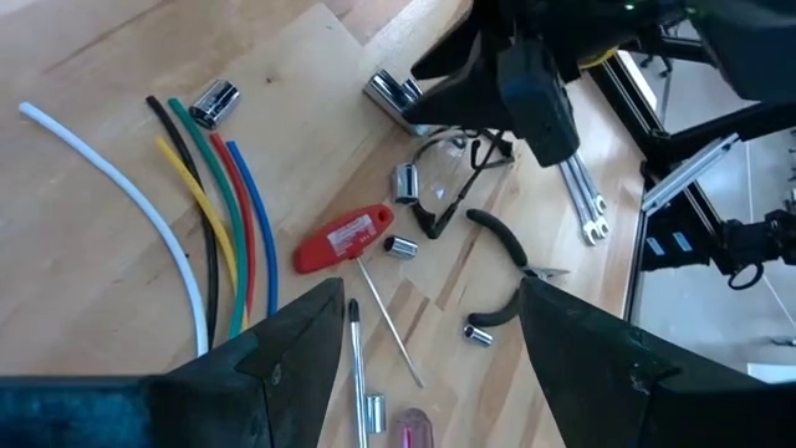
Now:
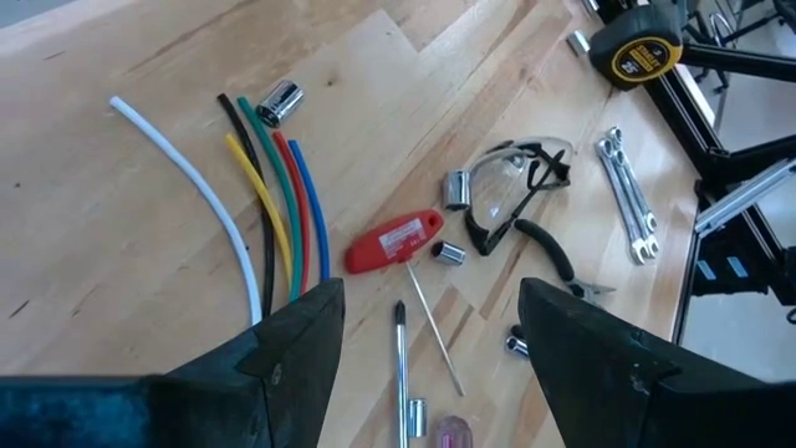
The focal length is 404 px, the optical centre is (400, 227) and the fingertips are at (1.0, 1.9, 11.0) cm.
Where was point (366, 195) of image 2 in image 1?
[312, 194]
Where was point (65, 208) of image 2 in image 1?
out of view
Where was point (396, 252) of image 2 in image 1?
[345, 249]
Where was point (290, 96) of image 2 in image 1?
[225, 96]
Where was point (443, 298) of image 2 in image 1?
[398, 292]
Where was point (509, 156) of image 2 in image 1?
[450, 138]
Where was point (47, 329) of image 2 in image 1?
out of view
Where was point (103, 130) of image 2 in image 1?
[16, 138]
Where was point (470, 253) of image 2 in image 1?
[421, 243]
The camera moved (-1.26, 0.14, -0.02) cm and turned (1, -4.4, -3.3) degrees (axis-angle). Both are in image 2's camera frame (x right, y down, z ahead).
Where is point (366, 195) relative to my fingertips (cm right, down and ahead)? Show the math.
Match in image 1: (312, 194)
Lens distortion: small
Without the rotation = (312, 194) rotated by (-1, 4.4, 3.3) degrees = (346, 197)
Shift in x = 346 - 366 = -20 px
Pixels from centre = 346 - 400 = -54 px
Depth = (focal length * move right - pixels from centre * move ahead) / shift = (404 * (-1.26) - (-54) * (-0.02)) / (-20) = (-509.04 - 1.08) / (-20) = -510.12 / (-20) = 25.5 cm
Right of the camera = (x - centre x) * depth / focal length = (366 - 400) * 25.5 / 404 = -2.1 cm
Down from the camera = (y - centre y) * depth / focal length = (195 - 227) * 25.5 / 404 = -2.0 cm
Offset = (right, down, depth) - fingertips = (-2.1, -2.0, 25.5) - (1.0, 1.9, 11.0) = (-3.1, -3.9, 14.5) cm
If I closed now, would that point be between the fingertips? no
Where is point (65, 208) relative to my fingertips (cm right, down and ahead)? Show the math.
Match in image 1: out of view, so can't triangulate
Depth ≈ 17.5 cm
Right of the camera ≈ -14.7 cm
Down from the camera ≈ -0.8 cm
Offset = (right, down, depth) - fingertips = (-14.7, -0.8, 17.5) - (1.0, 1.9, 11.0) = (-15.7, -2.7, 6.5) cm
If I closed now, would that point be between the fingertips? no
